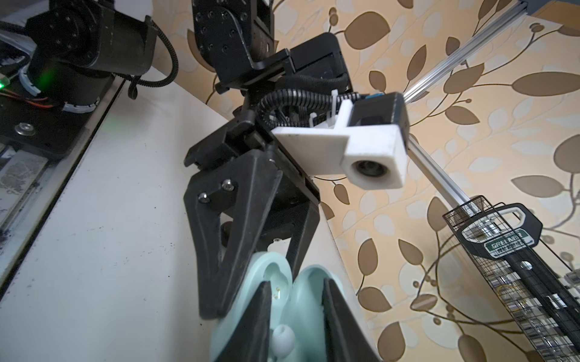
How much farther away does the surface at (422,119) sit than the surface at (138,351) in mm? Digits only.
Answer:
578
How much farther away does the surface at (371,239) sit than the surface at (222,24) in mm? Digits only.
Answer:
546
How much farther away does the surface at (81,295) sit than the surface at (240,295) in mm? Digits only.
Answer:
99
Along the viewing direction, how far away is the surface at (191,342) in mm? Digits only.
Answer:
242
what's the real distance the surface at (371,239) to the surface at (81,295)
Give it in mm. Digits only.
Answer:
715
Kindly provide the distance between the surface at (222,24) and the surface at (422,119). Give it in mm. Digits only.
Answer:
817
